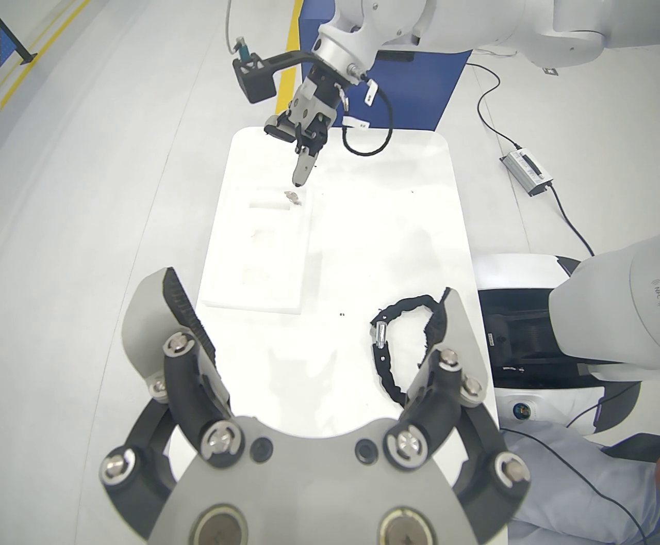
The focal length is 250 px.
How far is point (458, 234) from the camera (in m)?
0.568
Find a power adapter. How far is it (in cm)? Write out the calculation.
Location: (521, 163)
Edges: (512, 151), (544, 191)
Span in the image = sqrt((544 - 512)**2 + (191 - 151)**2) = 51 px
Real span ~ 28.5 cm
Depth = focal length * real span / span in the image = 250 * 28.5 / 51 = 139.7 cm
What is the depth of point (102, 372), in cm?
100.6
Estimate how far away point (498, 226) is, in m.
1.277
